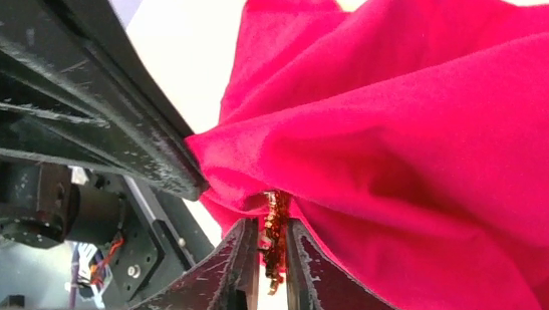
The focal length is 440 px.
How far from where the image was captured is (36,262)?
24.23 inches

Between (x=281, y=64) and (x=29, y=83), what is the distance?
288mm

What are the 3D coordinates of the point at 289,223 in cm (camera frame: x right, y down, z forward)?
(0.5, 2.1, 13.4)

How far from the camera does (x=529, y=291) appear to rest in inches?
7.83

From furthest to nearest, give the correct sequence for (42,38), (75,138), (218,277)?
(75,138), (42,38), (218,277)

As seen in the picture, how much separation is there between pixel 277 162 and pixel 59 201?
1.192 feet

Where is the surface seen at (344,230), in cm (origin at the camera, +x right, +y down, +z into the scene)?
(2.7, 2.9, 16.6)

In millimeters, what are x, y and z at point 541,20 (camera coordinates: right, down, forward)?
(164, -82, 263)

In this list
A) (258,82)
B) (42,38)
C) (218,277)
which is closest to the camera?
(218,277)

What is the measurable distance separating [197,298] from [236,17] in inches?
17.37

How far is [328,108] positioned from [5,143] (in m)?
0.108

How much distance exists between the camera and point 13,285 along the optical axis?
0.641m

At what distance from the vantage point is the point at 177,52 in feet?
1.770

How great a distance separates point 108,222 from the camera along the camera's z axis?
0.474 m

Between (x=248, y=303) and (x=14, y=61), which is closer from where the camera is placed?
(x=248, y=303)

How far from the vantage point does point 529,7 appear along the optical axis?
0.274 metres

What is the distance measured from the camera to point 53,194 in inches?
16.42

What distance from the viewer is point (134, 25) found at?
0.632m

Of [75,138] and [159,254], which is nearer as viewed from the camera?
[75,138]

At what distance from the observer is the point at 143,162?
0.458 feet

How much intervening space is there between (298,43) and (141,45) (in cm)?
30.1

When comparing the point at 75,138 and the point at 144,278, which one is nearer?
the point at 75,138

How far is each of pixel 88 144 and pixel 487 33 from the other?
10.04 inches
